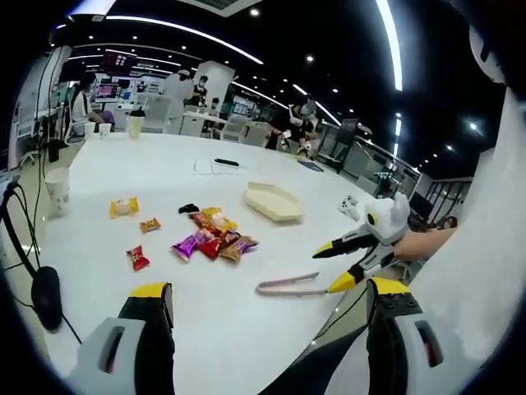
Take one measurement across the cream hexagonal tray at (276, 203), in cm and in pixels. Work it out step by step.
Actual span ≈ 21.5 cm
Edges: (246, 187), (302, 217)
Span in pixels = sqrt((302 - 246)^2 + (217 - 187)^2) = 64 px
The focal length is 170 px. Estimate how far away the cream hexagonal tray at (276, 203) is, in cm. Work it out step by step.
Depth = focal length * actual span / span in pixels = 170 * 21.5 / 64 = 57.1 cm
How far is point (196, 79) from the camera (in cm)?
417.2
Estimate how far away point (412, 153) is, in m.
4.17
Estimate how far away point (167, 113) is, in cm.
147.7
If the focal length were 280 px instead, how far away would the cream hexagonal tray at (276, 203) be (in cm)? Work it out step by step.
Depth = focal length * actual span / span in pixels = 280 * 21.5 / 64 = 94.1 cm
